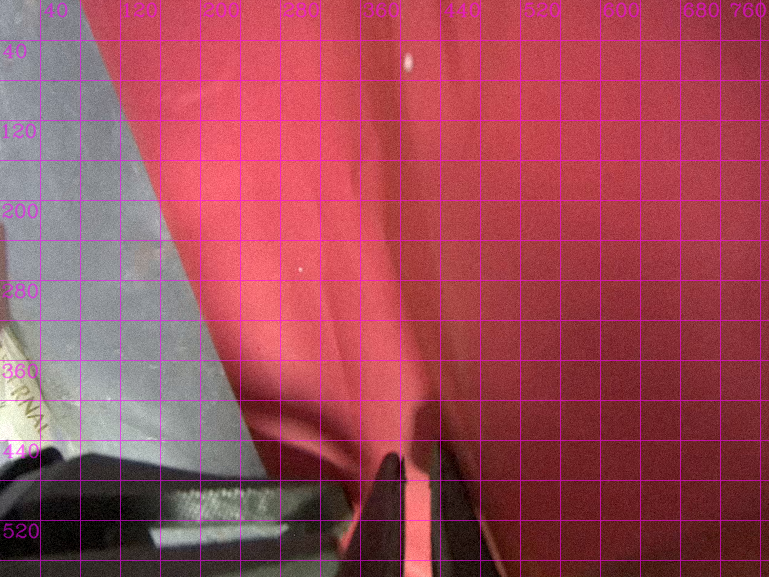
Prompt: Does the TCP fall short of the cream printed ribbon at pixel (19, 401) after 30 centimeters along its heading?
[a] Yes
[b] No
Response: [b] No

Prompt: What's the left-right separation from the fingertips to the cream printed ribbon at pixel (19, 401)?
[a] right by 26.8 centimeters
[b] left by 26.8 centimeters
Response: [b] left by 26.8 centimeters

